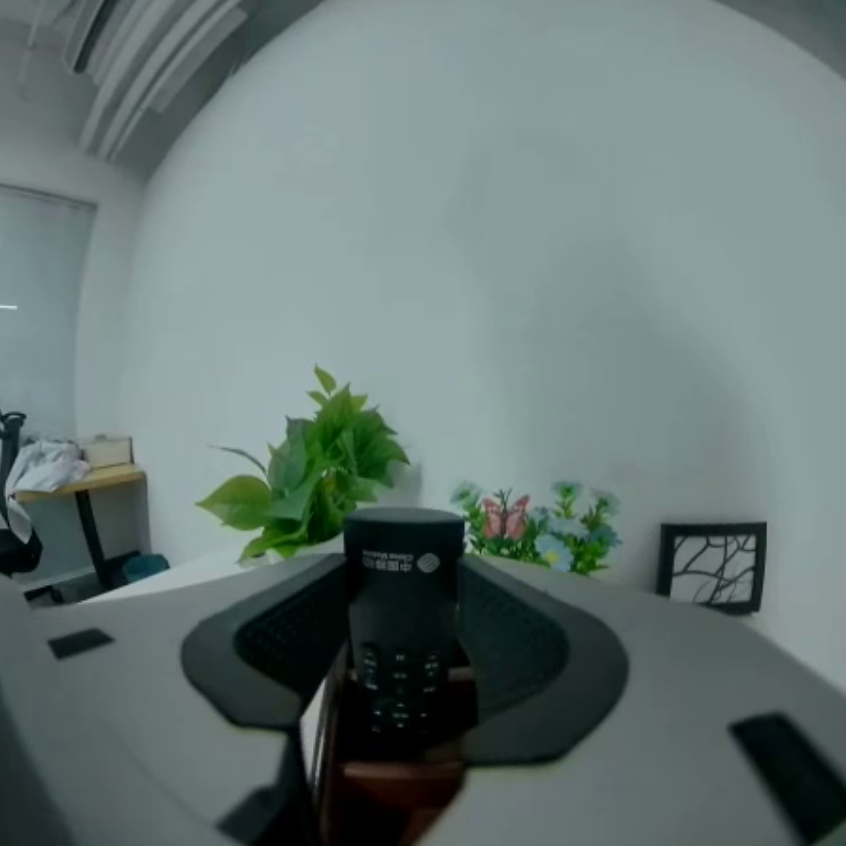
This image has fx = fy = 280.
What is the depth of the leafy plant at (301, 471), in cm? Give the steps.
True size ≈ 21.4 cm
Edge pixels: (237, 530), (372, 409)
Apparent size = √((372 − 237)² + (530 − 409)²) = 181 px
Distance = focal length × true size / apparent size = 280 × 21.4 / 181 = 33.1 cm
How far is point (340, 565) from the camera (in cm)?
10.0
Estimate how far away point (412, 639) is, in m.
0.100
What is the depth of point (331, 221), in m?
0.460
